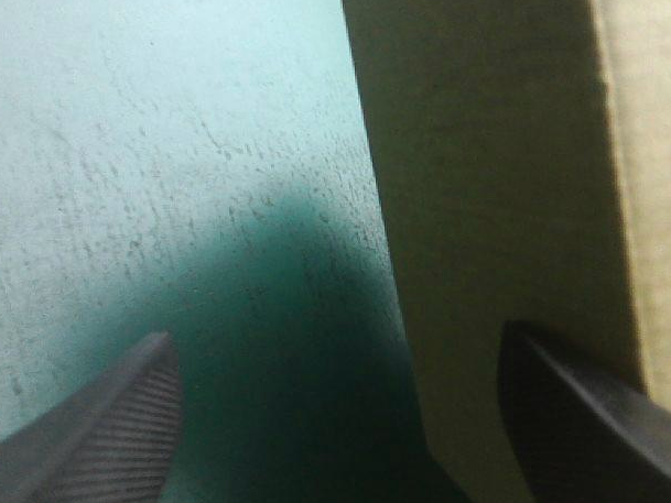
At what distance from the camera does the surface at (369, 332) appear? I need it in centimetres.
About 41.0 cm.
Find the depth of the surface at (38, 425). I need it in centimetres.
That's 8.3 cm.
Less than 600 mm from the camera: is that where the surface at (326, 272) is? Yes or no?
yes
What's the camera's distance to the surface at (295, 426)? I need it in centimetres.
The camera is 35.5 cm from the surface at (295, 426).
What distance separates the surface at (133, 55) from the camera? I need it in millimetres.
Depth: 381 mm.
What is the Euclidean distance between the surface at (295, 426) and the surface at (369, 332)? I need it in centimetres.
Straight line: 9.0 cm.
